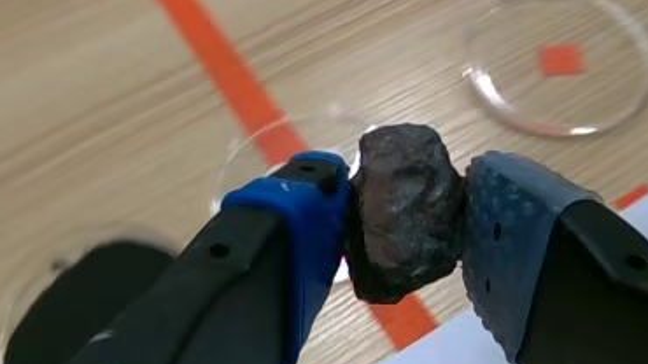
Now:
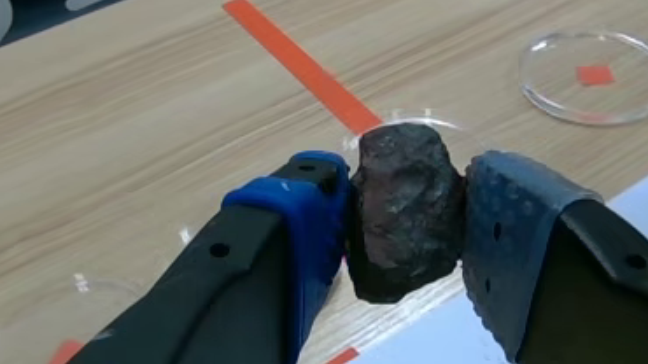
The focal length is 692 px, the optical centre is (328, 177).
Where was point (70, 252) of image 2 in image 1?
out of view
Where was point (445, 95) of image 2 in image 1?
[369, 79]
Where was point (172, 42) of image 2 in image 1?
out of view
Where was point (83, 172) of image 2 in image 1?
out of view
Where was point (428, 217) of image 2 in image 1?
moved
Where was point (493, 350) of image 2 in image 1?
out of view
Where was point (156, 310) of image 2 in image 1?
on the gripper
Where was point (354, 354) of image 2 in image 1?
out of view
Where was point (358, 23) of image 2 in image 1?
out of view
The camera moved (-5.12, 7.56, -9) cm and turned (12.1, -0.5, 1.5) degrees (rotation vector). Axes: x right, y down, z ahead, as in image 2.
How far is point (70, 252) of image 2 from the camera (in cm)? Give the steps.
Same point in image 1: out of view, so can't triangulate
Estimated depth: about 37.2 cm
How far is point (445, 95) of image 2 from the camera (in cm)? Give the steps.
Same point in image 1: (369, 79)
Lens distortion: small
With the camera's turn undone = (369, 79) rotated by (-12.1, 0.5, -1.5) degrees = (374, 225)
Parallax in y = 225 - 95 = 130 px
Pixels from centre = 225 - 177 = 48 px
Depth = (focal length * move down - pixels from centre * move ahead) / parallax = (692 * 7.56 - 48 * (-9)) / 130 = (5231.52 - (-432)) / 130 = 5663.52 / 130 = 43.6 cm
